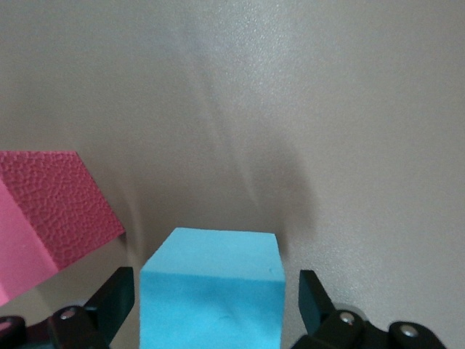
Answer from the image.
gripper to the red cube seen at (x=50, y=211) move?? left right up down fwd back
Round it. Left: 7 cm, up: 5 cm, back: 3 cm
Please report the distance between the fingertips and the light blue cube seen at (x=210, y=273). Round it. 5 cm
